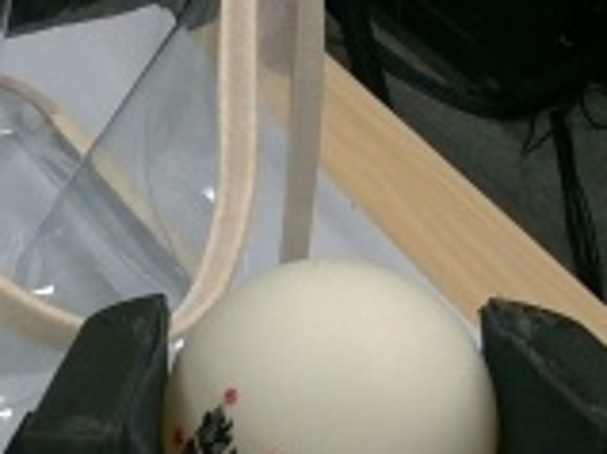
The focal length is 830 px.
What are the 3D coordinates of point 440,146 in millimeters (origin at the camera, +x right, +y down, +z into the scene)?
(253, -145, 1585)

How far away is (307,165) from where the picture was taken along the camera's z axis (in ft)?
0.963

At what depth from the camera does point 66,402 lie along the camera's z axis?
73mm

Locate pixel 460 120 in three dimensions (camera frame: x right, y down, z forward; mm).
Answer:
(300, -202, 1654)

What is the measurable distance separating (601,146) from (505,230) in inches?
50.54

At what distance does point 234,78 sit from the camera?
199 mm

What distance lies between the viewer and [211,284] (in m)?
0.177

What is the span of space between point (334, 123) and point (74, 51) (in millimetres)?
162

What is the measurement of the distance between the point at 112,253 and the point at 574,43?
150.8 centimetres

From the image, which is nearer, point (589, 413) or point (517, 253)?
point (589, 413)

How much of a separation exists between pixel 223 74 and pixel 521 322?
12.7 centimetres

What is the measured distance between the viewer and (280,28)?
260mm

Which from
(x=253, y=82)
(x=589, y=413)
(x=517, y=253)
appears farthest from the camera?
(x=517, y=253)

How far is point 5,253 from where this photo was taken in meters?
0.376

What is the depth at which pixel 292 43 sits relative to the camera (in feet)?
0.847

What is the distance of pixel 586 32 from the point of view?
5.656ft

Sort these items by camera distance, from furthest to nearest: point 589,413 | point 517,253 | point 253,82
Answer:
point 517,253, point 253,82, point 589,413

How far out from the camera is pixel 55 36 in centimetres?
49.8

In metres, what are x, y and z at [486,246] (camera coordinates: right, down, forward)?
(0.102, 0.012, 0.475)

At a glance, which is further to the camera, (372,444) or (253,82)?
(253,82)

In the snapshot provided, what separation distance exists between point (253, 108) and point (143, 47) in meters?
0.334

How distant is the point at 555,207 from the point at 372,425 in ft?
4.974

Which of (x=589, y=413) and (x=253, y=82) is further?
(x=253, y=82)
